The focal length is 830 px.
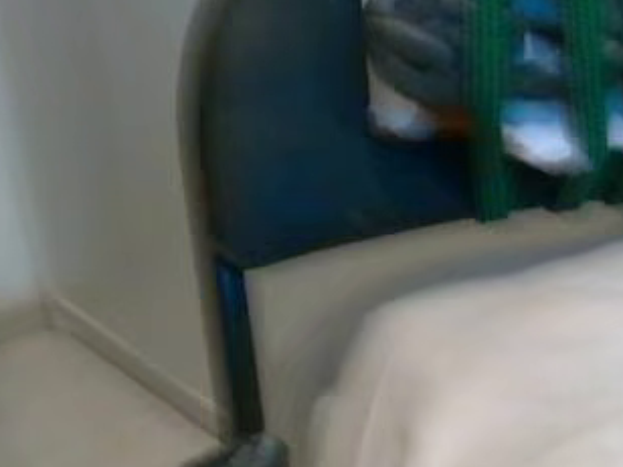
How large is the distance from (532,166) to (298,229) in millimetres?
104

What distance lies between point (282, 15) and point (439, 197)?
0.333 feet

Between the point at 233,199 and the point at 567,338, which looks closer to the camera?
the point at 567,338

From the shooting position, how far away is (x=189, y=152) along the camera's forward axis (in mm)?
362

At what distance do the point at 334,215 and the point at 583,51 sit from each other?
0.12 meters

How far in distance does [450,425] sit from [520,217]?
0.429ft

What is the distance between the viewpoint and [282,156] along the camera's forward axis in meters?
0.35

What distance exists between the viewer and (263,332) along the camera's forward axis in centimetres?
36.7

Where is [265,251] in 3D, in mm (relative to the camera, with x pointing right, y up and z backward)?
(-19, -8, -354)

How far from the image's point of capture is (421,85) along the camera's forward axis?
333 millimetres

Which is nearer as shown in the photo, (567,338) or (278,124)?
(567,338)

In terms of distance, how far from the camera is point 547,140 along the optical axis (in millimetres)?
336

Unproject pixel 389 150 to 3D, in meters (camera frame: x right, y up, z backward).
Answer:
(0.034, 0.035, -0.357)

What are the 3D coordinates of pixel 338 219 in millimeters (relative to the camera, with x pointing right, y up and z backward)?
(12, 6, -358)

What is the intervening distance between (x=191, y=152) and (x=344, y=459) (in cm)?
14.6

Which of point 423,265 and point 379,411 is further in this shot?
point 423,265

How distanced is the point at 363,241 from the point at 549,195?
0.09 meters

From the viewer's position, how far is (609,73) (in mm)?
332

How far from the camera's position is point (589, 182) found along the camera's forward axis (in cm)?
35.2

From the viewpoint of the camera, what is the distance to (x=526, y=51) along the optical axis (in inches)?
13.16

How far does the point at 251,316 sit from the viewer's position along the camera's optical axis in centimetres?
36.2
